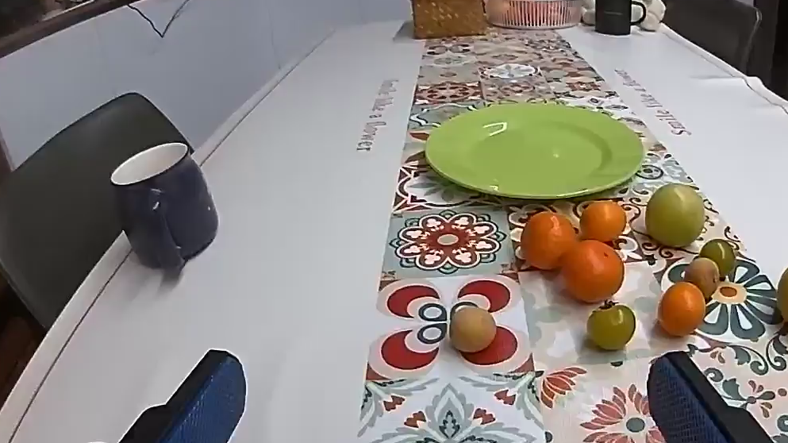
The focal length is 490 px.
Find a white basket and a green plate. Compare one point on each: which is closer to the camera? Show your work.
White basket: pixel (515, 5), depth ~ 103.4 cm
Green plate: pixel (524, 152), depth ~ 49.4 cm
Compare the depths: 49.4 < 103.4
Answer: green plate
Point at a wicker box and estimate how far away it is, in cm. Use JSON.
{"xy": [449, 8], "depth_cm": 98.7}
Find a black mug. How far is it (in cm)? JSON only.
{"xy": [167, 212], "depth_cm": 35.5}
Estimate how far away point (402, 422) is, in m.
0.246
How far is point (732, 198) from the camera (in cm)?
40.1
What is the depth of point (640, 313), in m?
0.298
